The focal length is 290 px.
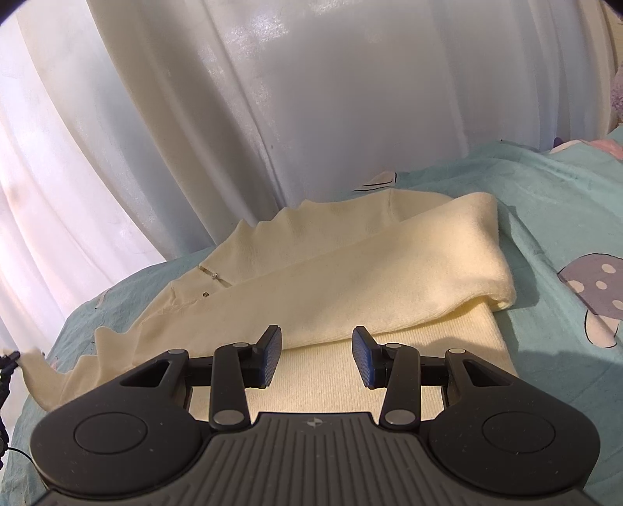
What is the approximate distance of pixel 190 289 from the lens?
0.373 m

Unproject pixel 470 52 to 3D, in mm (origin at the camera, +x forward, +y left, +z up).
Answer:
(320, -248, 337)

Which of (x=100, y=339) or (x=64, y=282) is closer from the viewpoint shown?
(x=100, y=339)

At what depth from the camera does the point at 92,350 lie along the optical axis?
0.392 metres

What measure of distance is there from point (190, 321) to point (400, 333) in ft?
0.774

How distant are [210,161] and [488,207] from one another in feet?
1.282

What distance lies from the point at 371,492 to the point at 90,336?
0.614 meters

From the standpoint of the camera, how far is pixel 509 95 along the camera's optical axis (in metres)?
0.351

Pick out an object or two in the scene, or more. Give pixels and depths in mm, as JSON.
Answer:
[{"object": "cream knitted garment", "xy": [351, 273], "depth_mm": 265}, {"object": "teal cloth", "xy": [553, 202], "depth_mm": 209}]

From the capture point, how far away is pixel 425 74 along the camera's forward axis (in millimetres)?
361

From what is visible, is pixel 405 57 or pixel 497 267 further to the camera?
pixel 405 57

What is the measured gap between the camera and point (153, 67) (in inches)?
12.21

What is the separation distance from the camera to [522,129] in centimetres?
38.6

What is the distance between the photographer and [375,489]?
0.122 ft

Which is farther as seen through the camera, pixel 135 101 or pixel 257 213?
pixel 257 213

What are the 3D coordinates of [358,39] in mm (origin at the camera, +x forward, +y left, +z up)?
(333, -65, 334)

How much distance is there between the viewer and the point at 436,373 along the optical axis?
8.6 centimetres

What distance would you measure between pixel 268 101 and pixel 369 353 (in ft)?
1.388
